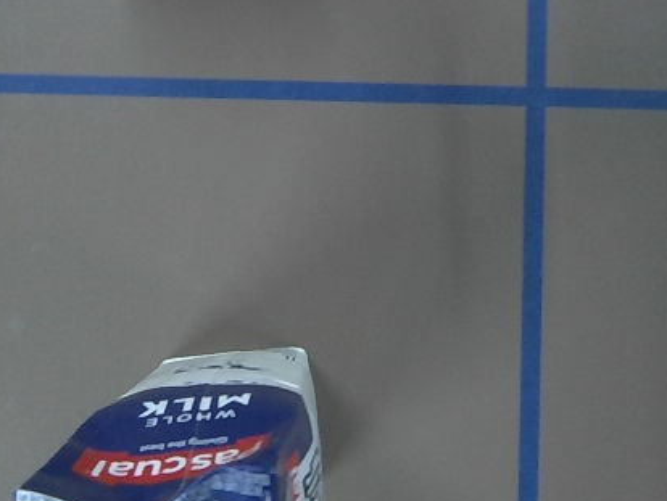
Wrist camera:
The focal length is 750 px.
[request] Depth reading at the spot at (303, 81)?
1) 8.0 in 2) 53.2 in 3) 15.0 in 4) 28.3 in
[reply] 3) 15.0 in
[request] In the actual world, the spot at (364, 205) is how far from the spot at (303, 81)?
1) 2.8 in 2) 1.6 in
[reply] 1) 2.8 in
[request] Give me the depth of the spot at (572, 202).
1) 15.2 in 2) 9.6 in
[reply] 1) 15.2 in
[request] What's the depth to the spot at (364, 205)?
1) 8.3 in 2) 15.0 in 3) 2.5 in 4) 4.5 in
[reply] 2) 15.0 in
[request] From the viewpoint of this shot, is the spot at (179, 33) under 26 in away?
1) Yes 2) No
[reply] 1) Yes
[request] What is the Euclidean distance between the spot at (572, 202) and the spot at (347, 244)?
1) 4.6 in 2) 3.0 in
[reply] 1) 4.6 in
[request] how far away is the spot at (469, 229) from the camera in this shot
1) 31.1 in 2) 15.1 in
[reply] 2) 15.1 in
